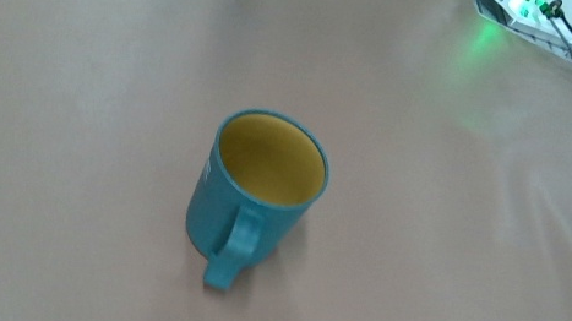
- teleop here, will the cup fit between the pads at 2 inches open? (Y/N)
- N
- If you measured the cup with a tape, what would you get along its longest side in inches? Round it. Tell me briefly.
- Best guess, 5 inches.
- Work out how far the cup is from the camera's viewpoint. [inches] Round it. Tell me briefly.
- Around 14 inches.
